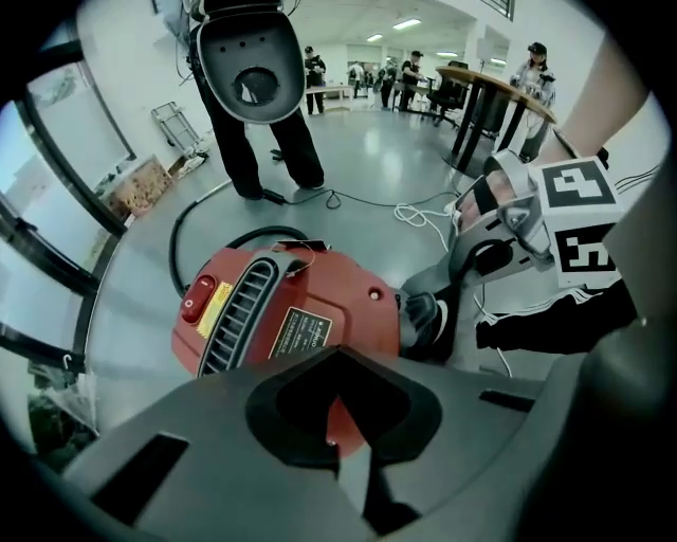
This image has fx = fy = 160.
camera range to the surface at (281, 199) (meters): 0.86
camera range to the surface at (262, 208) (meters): 0.87
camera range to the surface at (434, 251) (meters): 0.65
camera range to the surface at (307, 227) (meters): 0.76
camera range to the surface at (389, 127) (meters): 1.54
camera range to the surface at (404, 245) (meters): 0.68
